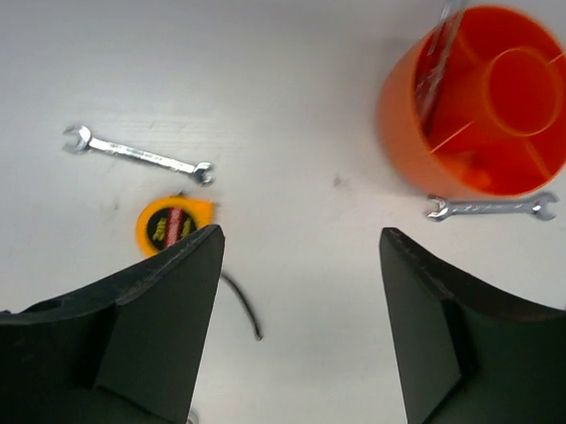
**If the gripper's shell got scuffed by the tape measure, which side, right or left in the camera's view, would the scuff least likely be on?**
right

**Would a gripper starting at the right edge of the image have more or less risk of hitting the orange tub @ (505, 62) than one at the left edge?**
more

